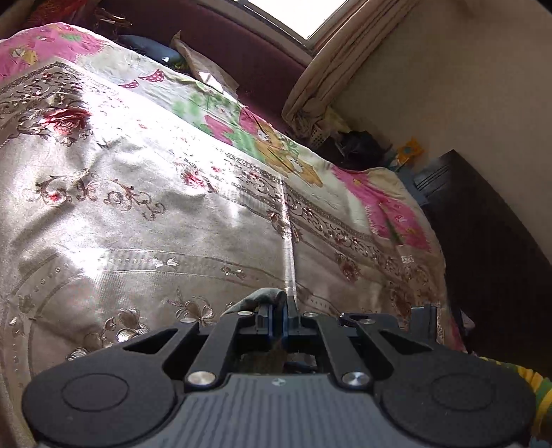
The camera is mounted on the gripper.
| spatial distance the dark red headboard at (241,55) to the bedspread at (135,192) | 168.0 cm |
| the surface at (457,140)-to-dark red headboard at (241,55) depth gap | 24.3 cm |
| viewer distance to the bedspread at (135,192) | 33.5 cm |
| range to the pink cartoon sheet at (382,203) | 108.2 cm |
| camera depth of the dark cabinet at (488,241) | 97.3 cm |
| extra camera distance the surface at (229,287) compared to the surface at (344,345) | 27.6 cm |
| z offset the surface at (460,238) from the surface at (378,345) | 102.5 cm |
